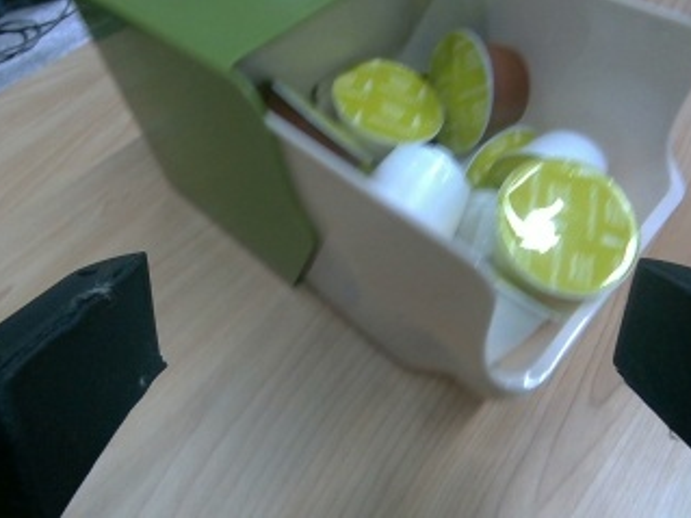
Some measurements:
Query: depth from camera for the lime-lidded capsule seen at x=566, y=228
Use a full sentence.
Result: The picture puts the lime-lidded capsule seen at x=566, y=228 at a depth of 16.9cm.
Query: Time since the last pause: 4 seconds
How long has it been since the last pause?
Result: It has been 4 seconds since the last pause.
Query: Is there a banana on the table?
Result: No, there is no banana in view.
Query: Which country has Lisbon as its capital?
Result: Portugal
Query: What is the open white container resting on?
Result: It is resting on a light wooden surface.
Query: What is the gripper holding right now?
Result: The gripper isn't holding anything.
